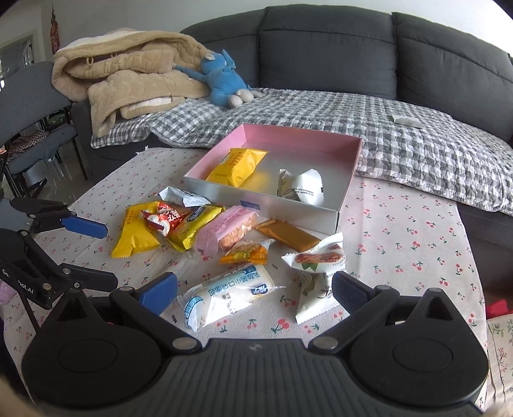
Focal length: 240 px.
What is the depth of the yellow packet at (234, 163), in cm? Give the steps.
True size: about 5.2 cm
Edge pixels: (226, 156), (249, 176)
Apparent size = sqrt((249 - 226)^2 + (176 - 156)^2) = 30 px
Distance from the camera = focal length * true size / apparent size = 240 * 5.2 / 30 = 41.6 cm
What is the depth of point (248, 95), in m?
0.731
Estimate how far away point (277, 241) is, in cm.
30.9
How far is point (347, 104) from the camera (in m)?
0.630
